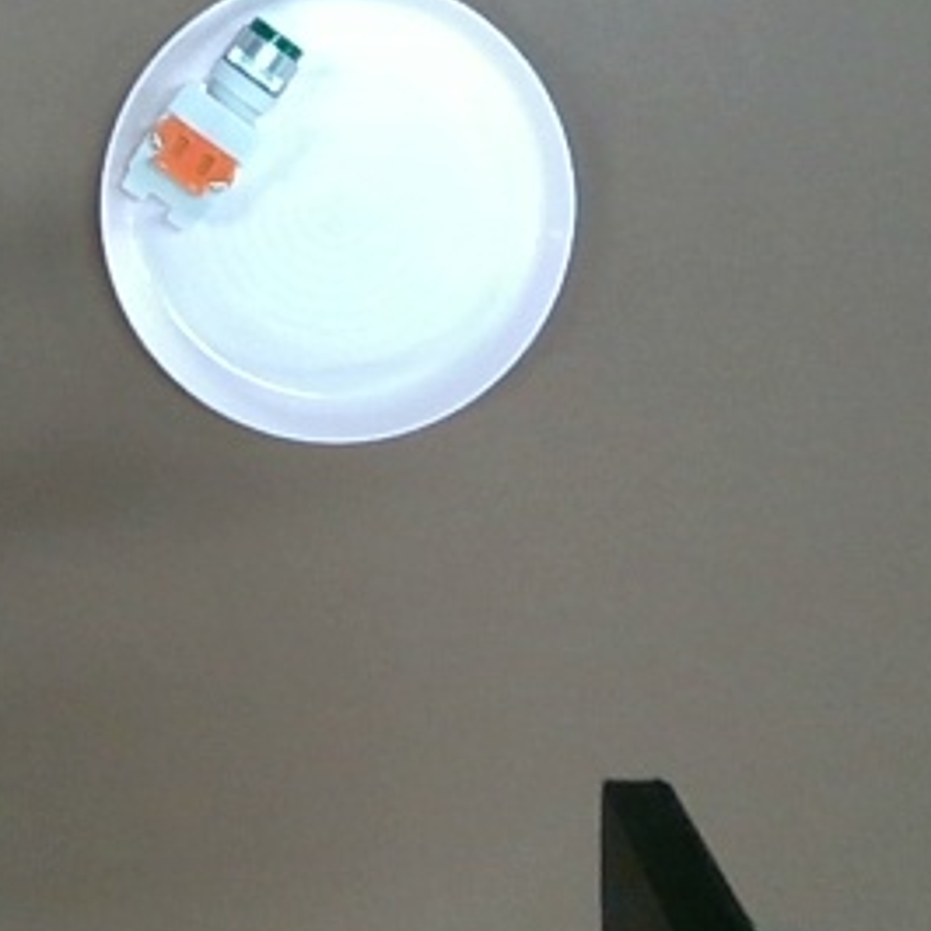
1. Estimate the camera's range to the white plate seen at 379,260. [mm] A rough figure will do. Spell it out.
five hundred forty-two millimetres
2. Edge to edge, how wide is the white plate seen at 379,260, in mm? A rough figure will do. Spell it out.
one hundred eighty-five millimetres
